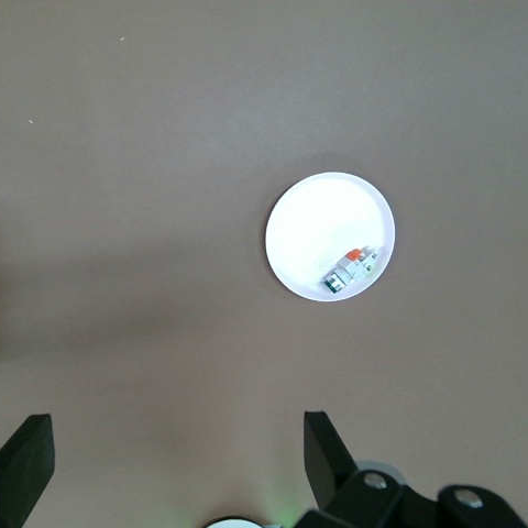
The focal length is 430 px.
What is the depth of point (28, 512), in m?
0.126
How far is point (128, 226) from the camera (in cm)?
61.2
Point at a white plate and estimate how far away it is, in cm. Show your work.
Location: (315, 226)
Edge pixels: (282, 284), (377, 189)
Apparent size = sqrt((377 - 282)^2 + (284 - 189)^2) = 134 px
Actual size: about 18.7 cm
Distance from the camera = focal length * actual size / apparent size = 430 * 18.7 / 134 = 60.0 cm
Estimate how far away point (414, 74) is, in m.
0.577
